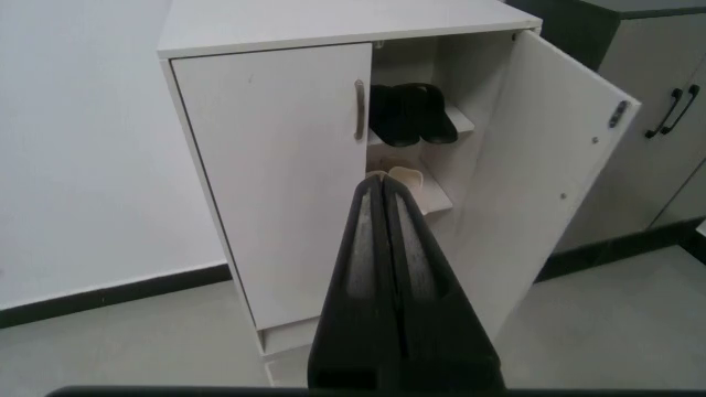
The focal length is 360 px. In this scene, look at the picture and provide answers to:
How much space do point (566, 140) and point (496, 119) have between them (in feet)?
0.417

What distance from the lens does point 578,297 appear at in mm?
984

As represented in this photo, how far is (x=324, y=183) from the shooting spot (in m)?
0.530

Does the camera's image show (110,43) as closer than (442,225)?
Yes

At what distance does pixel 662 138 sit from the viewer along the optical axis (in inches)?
28.67

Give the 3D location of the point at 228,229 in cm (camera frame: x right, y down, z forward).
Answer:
(-17.8, 3.8, 52.8)

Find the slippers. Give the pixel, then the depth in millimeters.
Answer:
(410, 114), 620 millimeters

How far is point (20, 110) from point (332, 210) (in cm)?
53.0

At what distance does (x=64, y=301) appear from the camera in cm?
86.4

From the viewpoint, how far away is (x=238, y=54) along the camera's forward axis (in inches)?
14.87

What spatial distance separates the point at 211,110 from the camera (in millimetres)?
406

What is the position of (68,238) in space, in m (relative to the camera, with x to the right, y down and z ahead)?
(-0.599, 0.073, 0.764)

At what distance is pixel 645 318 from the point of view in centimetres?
95.5

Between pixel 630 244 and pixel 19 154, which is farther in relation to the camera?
pixel 630 244

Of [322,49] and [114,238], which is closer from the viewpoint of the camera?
[322,49]

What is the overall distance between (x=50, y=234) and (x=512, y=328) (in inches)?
42.09

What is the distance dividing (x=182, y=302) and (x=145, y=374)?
0.176m

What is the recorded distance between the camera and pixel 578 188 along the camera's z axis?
45.4 centimetres
